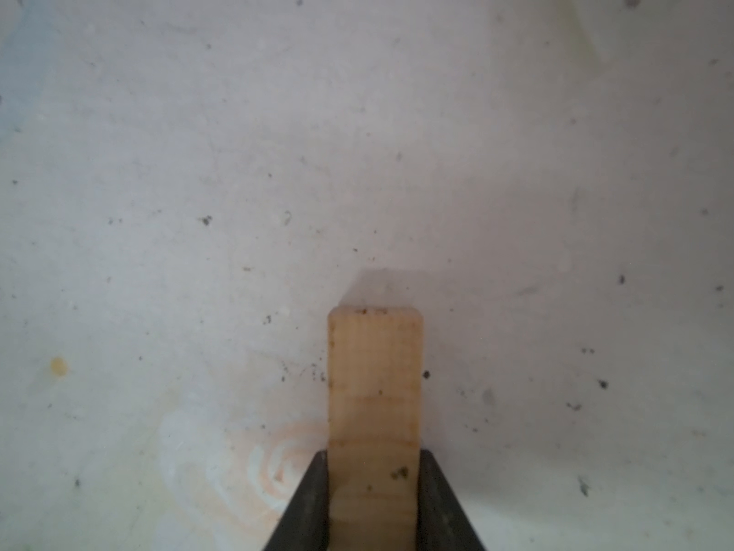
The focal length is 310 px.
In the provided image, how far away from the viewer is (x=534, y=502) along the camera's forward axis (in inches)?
3.62

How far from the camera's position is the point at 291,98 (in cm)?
9.0

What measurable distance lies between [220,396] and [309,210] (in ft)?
0.204

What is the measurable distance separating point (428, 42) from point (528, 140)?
0.120 ft

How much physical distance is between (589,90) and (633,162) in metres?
0.022

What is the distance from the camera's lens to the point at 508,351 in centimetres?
9.0

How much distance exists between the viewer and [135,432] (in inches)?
4.00

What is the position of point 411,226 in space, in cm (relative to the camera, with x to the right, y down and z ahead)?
(1.3, -1.3, 8.9)

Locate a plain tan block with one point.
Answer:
[375,377]

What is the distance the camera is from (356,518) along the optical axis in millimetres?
80

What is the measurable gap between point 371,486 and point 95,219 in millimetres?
110

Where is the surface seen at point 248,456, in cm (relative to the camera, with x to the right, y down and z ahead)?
(-3.9, 5.5, 9.9)

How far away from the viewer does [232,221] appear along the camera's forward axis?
3.68 inches

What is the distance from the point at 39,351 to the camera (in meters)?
0.103

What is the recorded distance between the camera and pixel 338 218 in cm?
9.1
